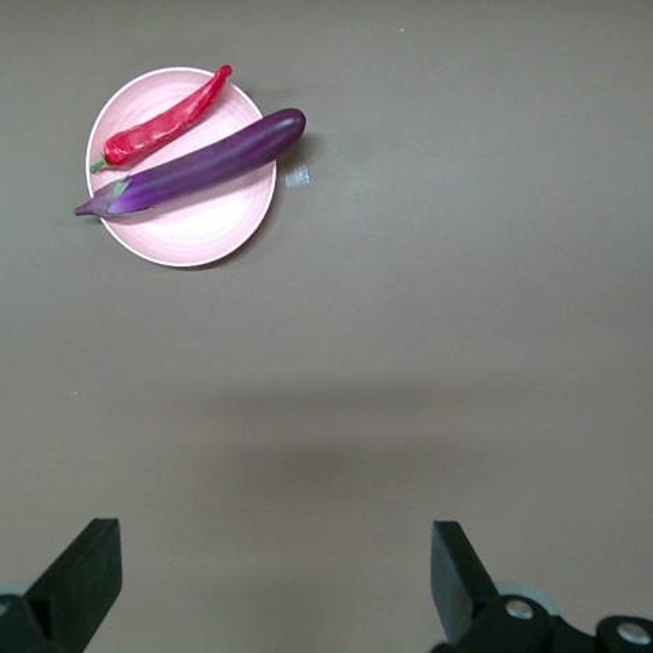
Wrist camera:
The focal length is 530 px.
### How far apart sideways are the gripper tips and the pink plate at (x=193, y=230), and in what direction?
Looks like 4.5 inches to the left.

### Please estimate the fingertips' distance from the eggplant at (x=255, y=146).
Looks like 16.4 inches.

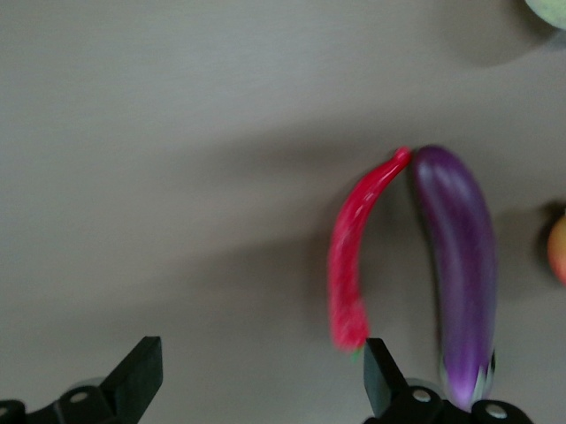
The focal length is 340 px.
### How far apart sideways are the gripper tips and the red chili pepper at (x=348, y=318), and in what direction?
Looks like 2.3 inches to the right.

### Please estimate the fingertips' distance from the eggplant at (x=451, y=200).
Looks like 5.8 inches.

